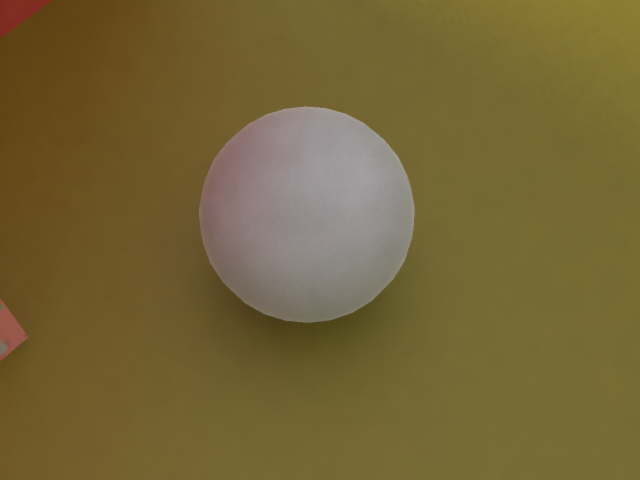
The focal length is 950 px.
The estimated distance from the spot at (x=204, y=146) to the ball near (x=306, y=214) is 9.8cm.
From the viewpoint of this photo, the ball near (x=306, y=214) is 26.8cm away.
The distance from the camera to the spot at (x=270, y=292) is 28.0cm.
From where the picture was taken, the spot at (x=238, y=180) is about 27.6cm away.
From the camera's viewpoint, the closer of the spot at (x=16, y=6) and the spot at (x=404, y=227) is the spot at (x=404, y=227).
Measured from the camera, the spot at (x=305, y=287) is 27.6cm away.
